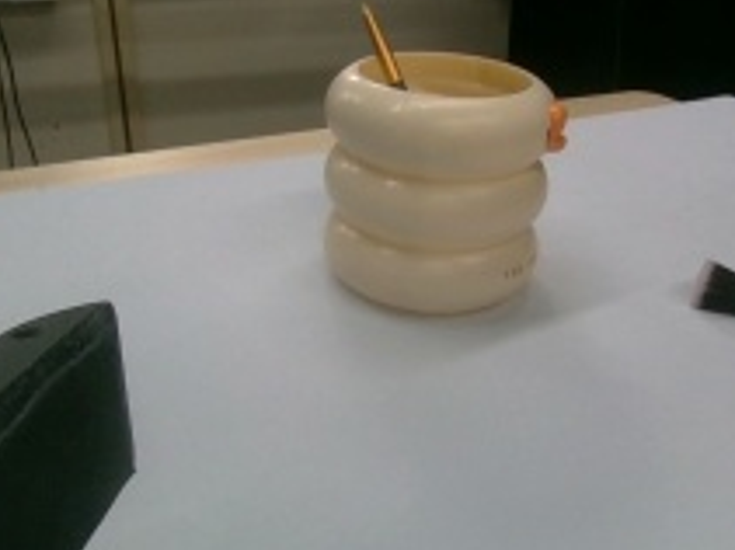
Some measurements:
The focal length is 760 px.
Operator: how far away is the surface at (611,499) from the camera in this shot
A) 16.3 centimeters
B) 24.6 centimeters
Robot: B
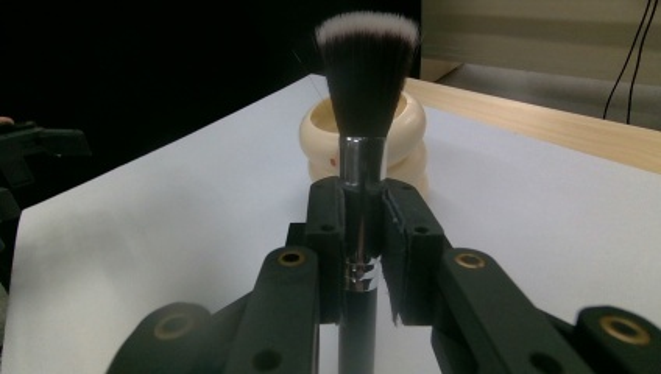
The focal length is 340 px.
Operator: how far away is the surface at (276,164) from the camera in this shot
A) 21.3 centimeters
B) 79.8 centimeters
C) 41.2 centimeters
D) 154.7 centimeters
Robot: C
